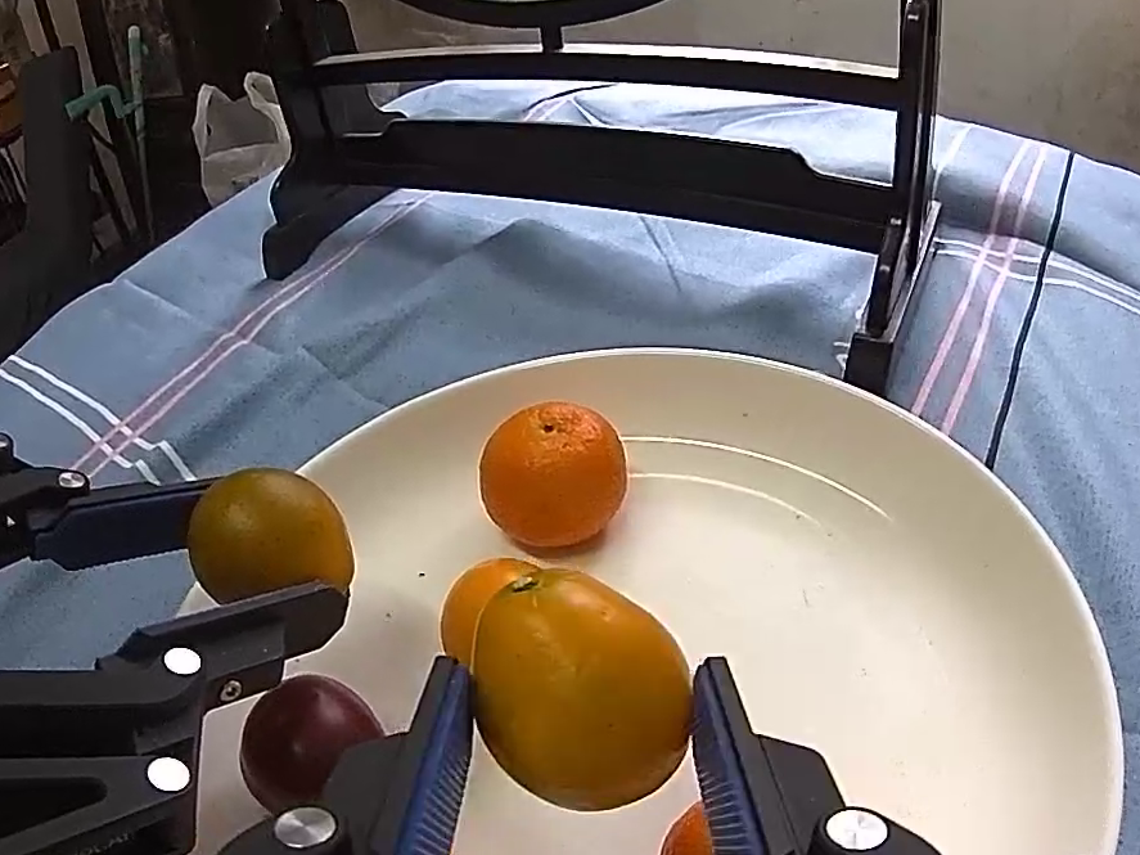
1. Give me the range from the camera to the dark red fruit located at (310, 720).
6.8 inches
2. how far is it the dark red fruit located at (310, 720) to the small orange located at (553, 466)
3.9 inches
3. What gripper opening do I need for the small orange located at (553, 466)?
1.7 inches
